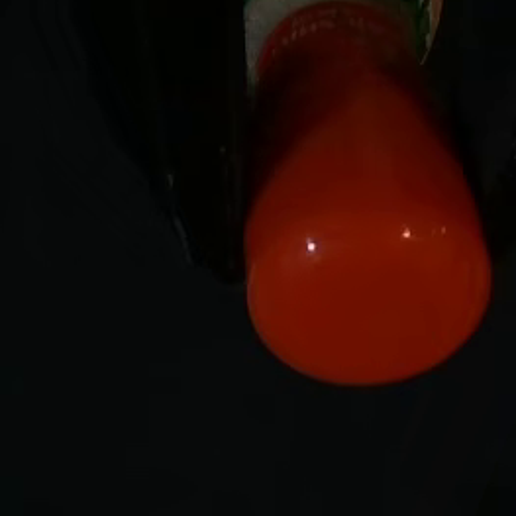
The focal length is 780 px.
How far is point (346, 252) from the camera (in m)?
0.074
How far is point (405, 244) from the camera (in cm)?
7.2
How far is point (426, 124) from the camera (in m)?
0.080
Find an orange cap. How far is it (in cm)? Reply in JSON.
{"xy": [363, 240], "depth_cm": 7.3}
